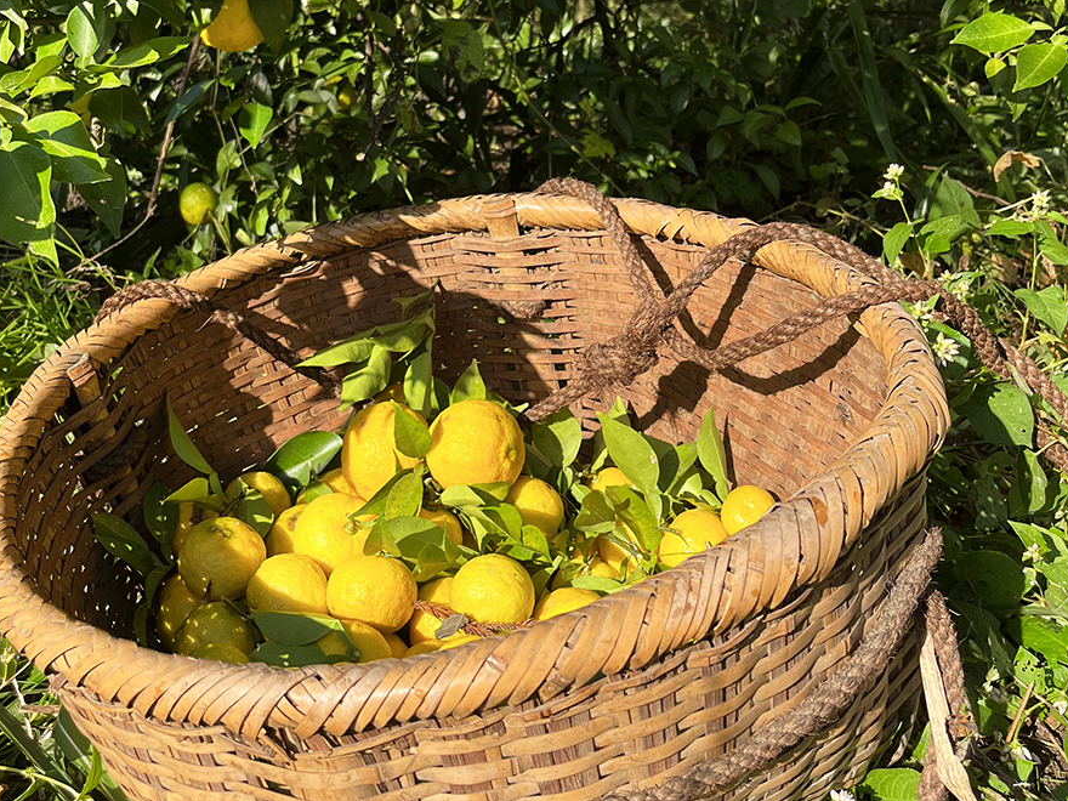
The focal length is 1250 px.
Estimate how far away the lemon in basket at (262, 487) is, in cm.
129.5
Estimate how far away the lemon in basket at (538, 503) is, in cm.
120.3
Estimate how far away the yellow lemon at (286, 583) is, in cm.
109.1
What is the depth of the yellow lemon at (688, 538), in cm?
112.1
